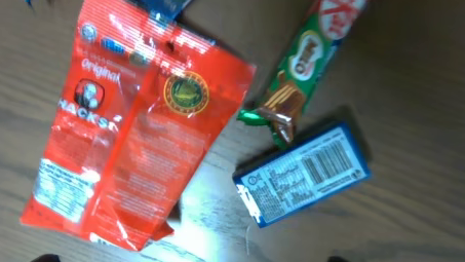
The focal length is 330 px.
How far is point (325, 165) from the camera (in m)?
0.20
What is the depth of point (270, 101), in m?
0.20
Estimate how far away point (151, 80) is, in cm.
20.8
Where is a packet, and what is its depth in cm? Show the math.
Pixel: (156, 87)
Opposite edges: (109, 243), (172, 23)
Apparent span = sqrt((172 - 109)^2 + (243 - 23)^2) = 229 px
Physical span ≈ 14.4 cm
Depth = focal length * physical span / apparent span = 330 * 14.4 / 229 = 20.8 cm
